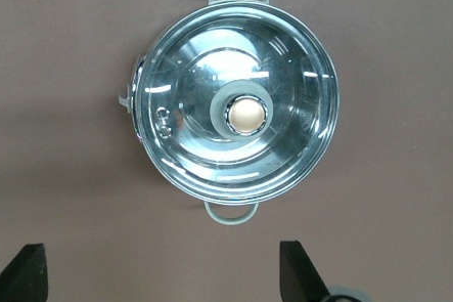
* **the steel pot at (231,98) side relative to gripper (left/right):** Right.
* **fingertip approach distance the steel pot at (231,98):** 26.5 cm.
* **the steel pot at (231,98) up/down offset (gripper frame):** Up by 3.6 cm.
